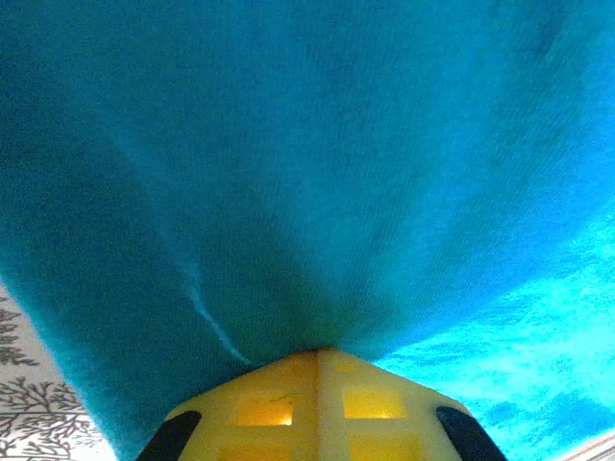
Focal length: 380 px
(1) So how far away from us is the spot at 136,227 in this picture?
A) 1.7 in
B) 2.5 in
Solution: B
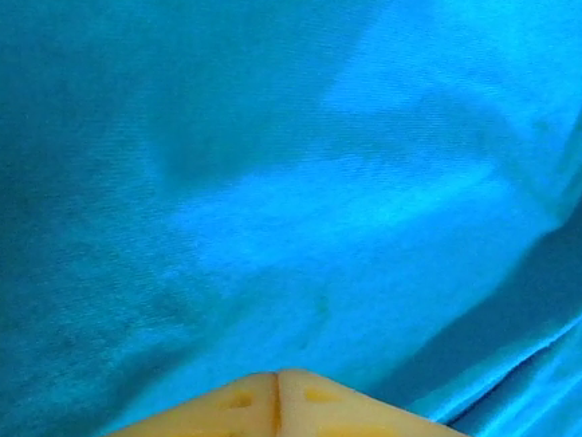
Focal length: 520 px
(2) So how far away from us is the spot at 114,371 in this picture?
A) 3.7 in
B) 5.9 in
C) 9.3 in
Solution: A
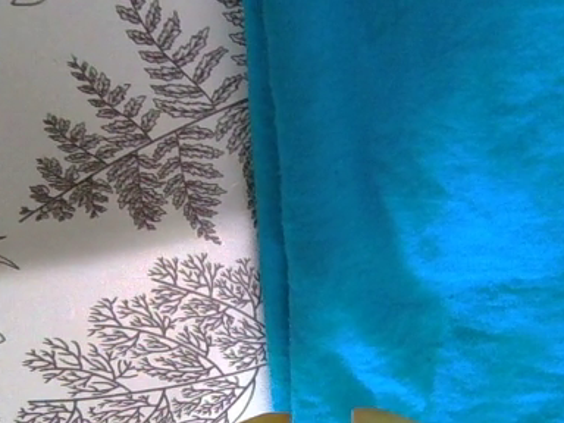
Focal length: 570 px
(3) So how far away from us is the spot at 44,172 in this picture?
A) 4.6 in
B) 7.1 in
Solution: A
